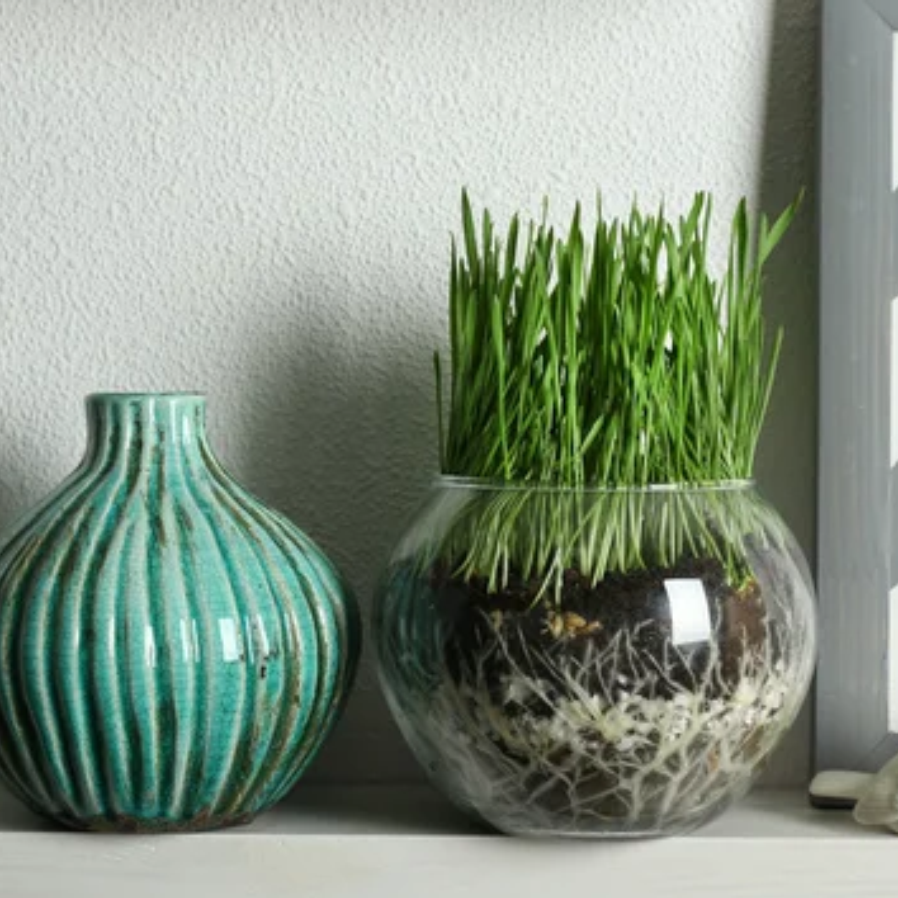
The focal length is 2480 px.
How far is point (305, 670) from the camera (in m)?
0.899
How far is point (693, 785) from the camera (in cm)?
87.8
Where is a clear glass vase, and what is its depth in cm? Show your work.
Pixel: (594, 650)
Opposite edges: (381, 655), (813, 650)
Size in the image = sqrt((813 - 381)^2 + (655 - 650)^2) = 432 px
Physical size: about 15.2 cm
Distance from the camera = focal length * physical size / size in the image = 2480 * 15.2 / 432 = 87.3 cm
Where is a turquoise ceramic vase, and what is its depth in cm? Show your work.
Pixel: (148, 637)
Opposite edges: (148, 830), (153, 394)
Size in the image = sqrt((153 - 148)^2 + (830 - 394)^2) = 436 px
Physical size: about 15.6 cm
Distance from the camera = focal length * physical size / size in the image = 2480 * 15.6 / 436 = 88.7 cm
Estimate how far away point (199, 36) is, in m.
0.985
